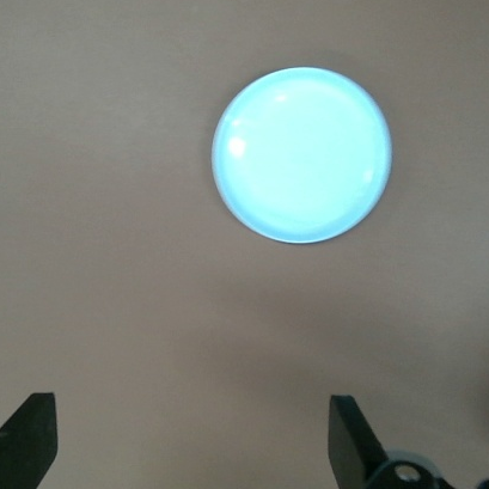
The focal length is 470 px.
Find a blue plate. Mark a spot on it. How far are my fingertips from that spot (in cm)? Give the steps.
Where the fingertips would meet: at (192, 420), depth ≈ 16.4 cm
Blue plate: at (301, 154), depth ≈ 50.5 cm
Forward = object depth − fingertip depth = 50.5 − 16.4 = 34.1 cm
Right of the fingertips ≈ 9.8 cm
Down from the fingertips ≈ -16.1 cm
Total distance = √(forward² + right² + down²) = √(34.1² + 9.8² + (-16.1)²) = 39.0 cm
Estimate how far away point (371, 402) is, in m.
0.54
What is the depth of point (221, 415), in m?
0.55
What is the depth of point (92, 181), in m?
0.53
